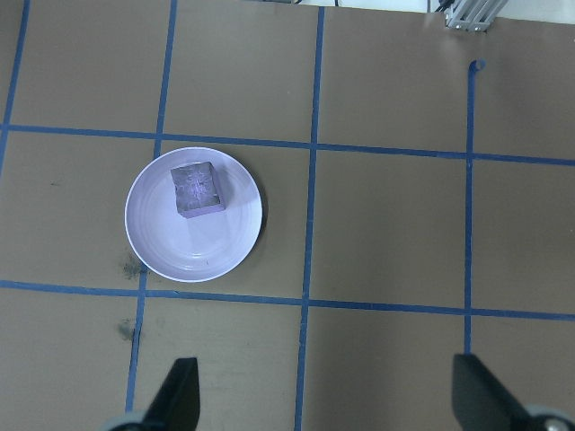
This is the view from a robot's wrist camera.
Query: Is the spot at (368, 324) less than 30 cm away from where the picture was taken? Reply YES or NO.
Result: NO.
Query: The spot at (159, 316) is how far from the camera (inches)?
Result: 24.0 in.
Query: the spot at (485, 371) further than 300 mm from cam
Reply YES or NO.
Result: NO.
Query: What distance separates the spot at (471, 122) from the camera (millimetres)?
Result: 658 mm.
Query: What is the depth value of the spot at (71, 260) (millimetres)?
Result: 618 mm.
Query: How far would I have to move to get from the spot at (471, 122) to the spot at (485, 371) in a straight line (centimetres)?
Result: 60.5 cm.
